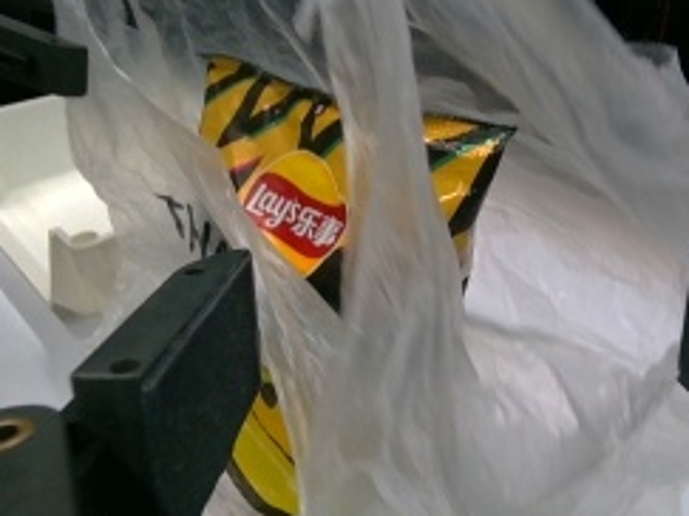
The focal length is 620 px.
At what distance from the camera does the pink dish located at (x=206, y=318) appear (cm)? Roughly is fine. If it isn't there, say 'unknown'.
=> unknown
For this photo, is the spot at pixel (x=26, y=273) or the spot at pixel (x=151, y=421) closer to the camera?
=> The spot at pixel (x=151, y=421) is closer.
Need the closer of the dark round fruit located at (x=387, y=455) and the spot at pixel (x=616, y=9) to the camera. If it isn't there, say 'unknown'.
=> unknown
